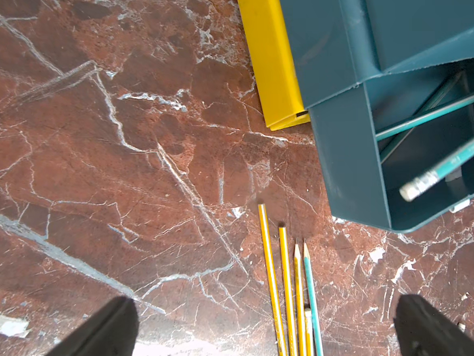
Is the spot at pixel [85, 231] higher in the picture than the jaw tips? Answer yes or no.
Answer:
Yes.
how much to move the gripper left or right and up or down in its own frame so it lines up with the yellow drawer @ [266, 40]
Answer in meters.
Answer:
The alignment correction needed for the yellow drawer @ [266, 40] in the gripper frame is 0.001 m right and 0.067 m up.
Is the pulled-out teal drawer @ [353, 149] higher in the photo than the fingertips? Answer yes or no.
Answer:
Yes.
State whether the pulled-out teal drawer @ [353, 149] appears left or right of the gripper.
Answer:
From the hand's current position, the pulled-out teal drawer @ [353, 149] is to the right.
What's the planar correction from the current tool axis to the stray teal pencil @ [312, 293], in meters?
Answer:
The alignment correction needed for the stray teal pencil @ [312, 293] in the gripper frame is 0.048 m right and 0.154 m down.
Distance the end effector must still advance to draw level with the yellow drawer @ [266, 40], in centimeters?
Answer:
Along the gripper's pointing direction, the yellow drawer @ [266, 40] lies ahead of the fingertips by 17.4 cm.
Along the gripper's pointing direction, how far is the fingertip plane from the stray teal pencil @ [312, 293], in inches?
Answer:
The axial distance from the jaws to the stray teal pencil @ [312, 293] is 4.9 in.
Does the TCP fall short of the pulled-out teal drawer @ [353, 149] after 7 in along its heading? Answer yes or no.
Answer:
No
